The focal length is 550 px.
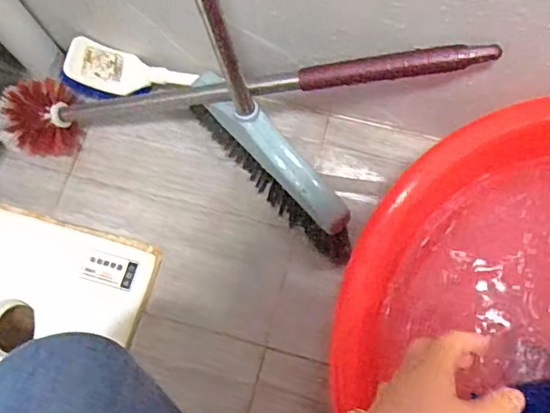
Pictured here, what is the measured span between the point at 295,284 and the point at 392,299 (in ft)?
0.490

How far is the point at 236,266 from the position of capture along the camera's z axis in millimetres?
647

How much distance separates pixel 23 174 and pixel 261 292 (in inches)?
12.68

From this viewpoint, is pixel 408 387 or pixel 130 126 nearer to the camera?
pixel 408 387

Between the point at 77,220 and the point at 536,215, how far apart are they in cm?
51.5

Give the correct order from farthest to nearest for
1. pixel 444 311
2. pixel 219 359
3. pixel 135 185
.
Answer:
pixel 135 185 > pixel 219 359 > pixel 444 311

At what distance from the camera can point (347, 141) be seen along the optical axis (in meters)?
0.672

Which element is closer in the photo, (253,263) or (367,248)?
(367,248)

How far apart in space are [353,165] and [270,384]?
276 millimetres

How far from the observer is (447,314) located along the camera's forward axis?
0.505 meters

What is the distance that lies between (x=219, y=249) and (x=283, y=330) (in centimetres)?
12.3

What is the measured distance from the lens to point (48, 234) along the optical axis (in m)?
0.793

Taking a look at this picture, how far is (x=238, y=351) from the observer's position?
2.026 ft

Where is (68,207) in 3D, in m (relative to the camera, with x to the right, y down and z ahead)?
(-0.255, 0.002, 0.678)

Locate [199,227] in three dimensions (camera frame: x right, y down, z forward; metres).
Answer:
(-0.091, 0.026, 0.658)

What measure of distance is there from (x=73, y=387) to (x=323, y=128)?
44.5cm

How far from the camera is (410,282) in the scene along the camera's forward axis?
51.1 centimetres

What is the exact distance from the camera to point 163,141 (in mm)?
691

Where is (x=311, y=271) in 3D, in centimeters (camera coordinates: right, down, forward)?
(4.2, 7.5, 62.9)

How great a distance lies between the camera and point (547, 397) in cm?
46.2

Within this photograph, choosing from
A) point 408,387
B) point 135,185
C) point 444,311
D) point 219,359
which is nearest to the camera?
point 408,387

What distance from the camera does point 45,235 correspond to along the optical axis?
78.9 centimetres
